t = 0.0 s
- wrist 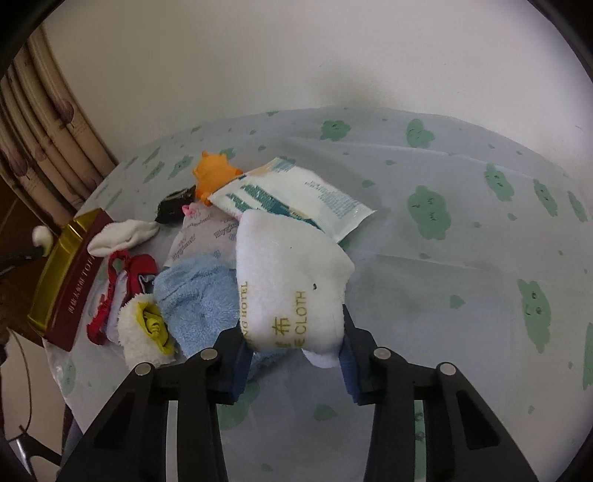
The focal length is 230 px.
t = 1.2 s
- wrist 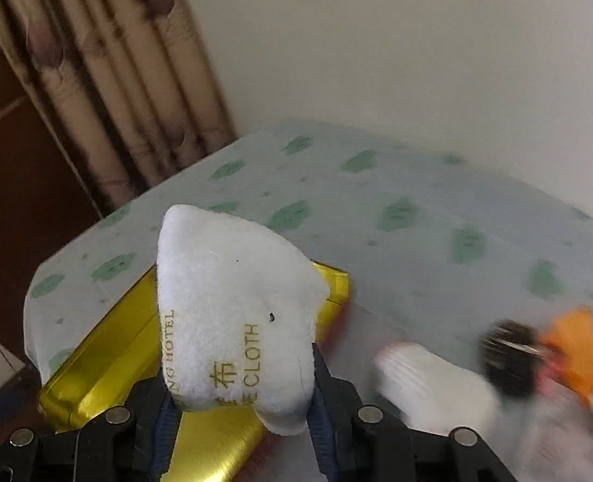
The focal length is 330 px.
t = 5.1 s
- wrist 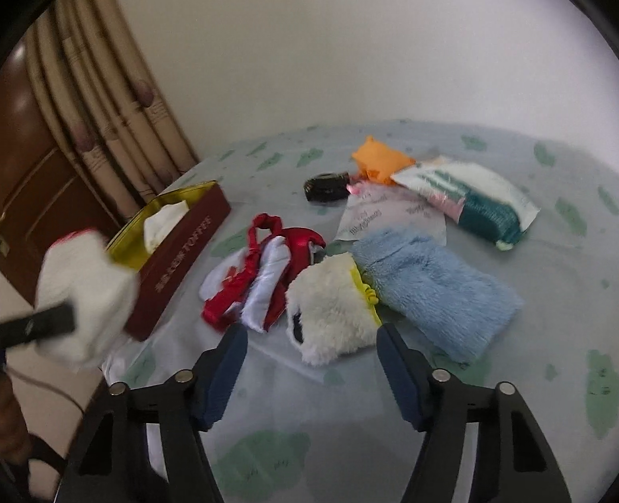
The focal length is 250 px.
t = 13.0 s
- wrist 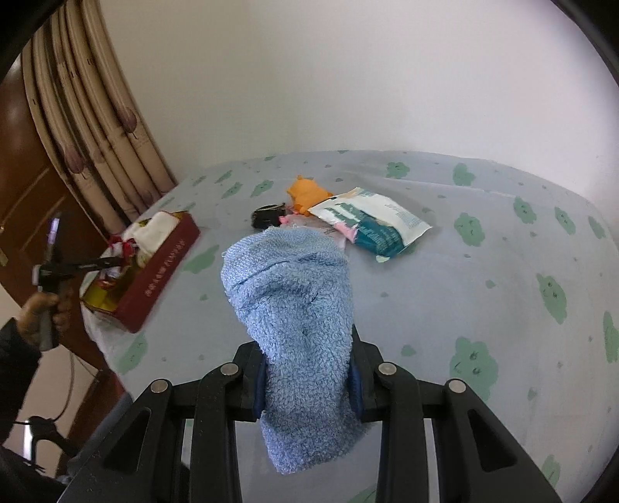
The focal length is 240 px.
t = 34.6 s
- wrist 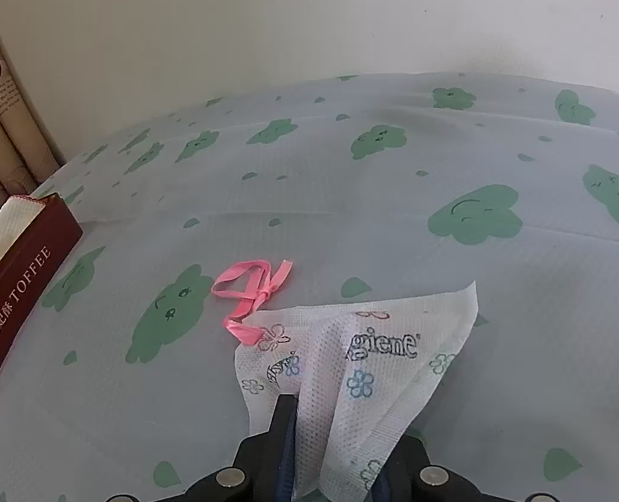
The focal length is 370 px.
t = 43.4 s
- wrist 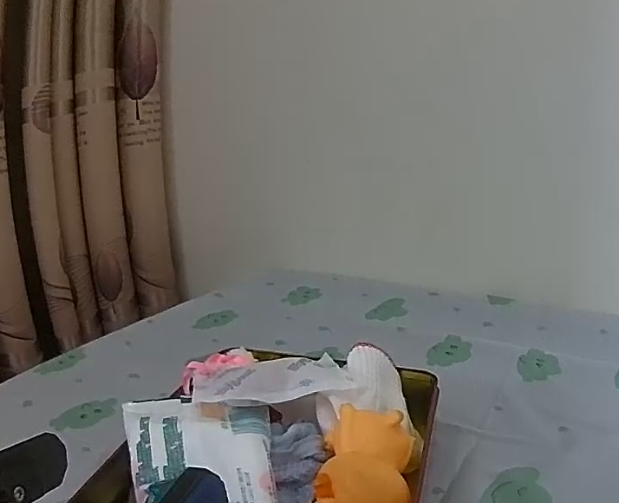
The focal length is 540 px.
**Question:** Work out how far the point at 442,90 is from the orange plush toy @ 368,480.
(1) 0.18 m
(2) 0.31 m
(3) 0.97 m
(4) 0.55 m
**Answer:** (4)

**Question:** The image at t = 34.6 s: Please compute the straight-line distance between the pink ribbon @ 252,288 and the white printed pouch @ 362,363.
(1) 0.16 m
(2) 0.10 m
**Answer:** (2)

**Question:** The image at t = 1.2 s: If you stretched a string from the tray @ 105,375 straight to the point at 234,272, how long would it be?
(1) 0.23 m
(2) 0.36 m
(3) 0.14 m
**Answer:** (1)

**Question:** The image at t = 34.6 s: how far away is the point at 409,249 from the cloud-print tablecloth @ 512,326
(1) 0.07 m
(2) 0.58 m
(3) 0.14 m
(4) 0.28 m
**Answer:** (1)

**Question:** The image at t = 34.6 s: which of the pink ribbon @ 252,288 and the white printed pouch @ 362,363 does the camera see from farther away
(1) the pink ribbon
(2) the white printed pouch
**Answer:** (1)

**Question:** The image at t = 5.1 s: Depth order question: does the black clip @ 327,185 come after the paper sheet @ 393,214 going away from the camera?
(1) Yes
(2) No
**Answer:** (1)

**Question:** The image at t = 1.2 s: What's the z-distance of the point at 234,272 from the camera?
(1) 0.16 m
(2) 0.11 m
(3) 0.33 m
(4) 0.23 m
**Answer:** (2)

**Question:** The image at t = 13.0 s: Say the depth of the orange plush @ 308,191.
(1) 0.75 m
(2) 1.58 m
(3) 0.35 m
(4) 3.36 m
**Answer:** (3)

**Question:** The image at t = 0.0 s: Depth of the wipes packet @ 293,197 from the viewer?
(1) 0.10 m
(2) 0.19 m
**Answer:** (2)

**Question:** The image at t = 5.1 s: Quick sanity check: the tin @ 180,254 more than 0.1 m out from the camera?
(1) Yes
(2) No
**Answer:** (1)

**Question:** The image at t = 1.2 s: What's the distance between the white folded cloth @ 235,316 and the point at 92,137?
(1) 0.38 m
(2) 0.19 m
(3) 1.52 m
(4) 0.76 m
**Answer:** (4)

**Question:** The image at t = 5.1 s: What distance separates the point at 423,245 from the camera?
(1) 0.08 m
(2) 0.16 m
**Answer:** (2)

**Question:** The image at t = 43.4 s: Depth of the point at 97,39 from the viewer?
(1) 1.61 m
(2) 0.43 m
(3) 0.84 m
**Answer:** (3)

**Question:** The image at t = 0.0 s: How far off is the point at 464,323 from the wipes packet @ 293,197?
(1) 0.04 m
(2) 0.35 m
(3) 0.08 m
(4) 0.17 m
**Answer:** (4)

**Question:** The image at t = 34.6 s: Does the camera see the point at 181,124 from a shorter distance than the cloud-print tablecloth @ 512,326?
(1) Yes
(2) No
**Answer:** (2)

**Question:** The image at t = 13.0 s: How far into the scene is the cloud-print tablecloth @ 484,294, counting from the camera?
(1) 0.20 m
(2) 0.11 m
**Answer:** (1)

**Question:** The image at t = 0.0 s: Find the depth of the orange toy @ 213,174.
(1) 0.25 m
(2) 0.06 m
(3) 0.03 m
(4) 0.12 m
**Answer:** (1)

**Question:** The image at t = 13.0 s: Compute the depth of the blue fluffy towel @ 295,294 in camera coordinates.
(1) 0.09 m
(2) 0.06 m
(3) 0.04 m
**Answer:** (1)

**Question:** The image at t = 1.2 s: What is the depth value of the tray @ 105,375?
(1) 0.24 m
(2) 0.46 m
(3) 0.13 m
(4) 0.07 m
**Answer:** (1)

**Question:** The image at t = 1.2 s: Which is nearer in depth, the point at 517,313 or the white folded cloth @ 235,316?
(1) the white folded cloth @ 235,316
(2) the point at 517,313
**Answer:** (1)

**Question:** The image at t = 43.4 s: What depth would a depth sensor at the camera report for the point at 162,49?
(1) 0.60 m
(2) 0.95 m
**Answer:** (2)

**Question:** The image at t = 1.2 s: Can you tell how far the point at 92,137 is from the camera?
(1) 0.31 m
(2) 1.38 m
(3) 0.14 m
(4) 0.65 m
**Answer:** (4)

